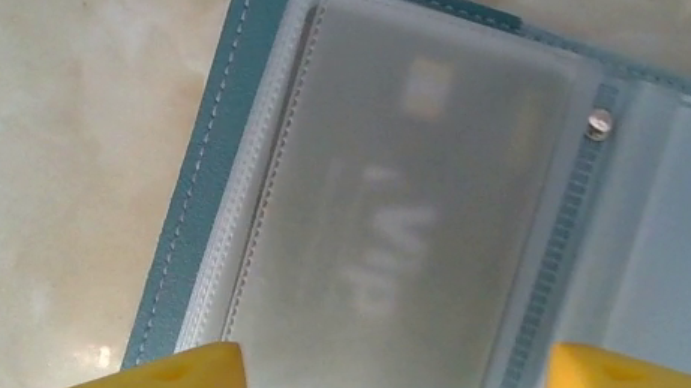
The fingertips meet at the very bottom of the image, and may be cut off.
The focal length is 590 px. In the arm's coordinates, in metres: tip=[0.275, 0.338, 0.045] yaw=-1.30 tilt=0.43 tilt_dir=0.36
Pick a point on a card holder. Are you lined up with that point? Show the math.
Card holder: pixel (207, 159)
Going straight down, the gripper lands at: (402, 323)
Error right in the image ≈ -0.041 m
Error up in the image ≈ 0.033 m
Image right, in the arm's axes = (cos(yaw), sin(yaw)) = (cos(-1.30), sin(-1.30)) = (0.267, -0.964)
Image up, in the arm's axes = (-sin(yaw), cos(yaw)) = (0.964, 0.267)
Move = error right · image right + error up · image up = -0.041 · (0.267, -0.964) + 0.033 · (0.964, 0.267) = (0.021, 0.048) m
New position = tip + move = (0.275, 0.338) + (0.021, 0.048) = (0.296, 0.386) m
Distance to move = √(0.021² + 0.048²) = 0.052 m
Lined up (within 0.02 m)? 0.052 ≥ 0.02, so no
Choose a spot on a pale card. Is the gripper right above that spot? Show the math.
Pale card: pixel (394, 234)
Going straight down, the gripper lands at: (402, 323)
Error right in the image ≈ -0.001 m
Error up in the image ≈ 0.018 m
Image right, in the arm's axes = (cos(yaw), sin(yaw)) = (cos(-1.30), sin(-1.30)) = (0.267, -0.964)
Image up, in the arm's axes = (-sin(yaw), cos(yaw)) = (0.964, 0.267)
Move = error right · image right + error up · image up = -0.001 · (0.267, -0.964) + 0.018 · (0.964, 0.267) = (0.017, 0.006) m
New position = tip + move = (0.275, 0.338) + (0.017, 0.006) = (0.292, 0.344) m
Distance to move = √(0.017² + 0.006²) = 0.018 m
Lined up (within 0.02 m)? 0.018 < 0.02, so yes
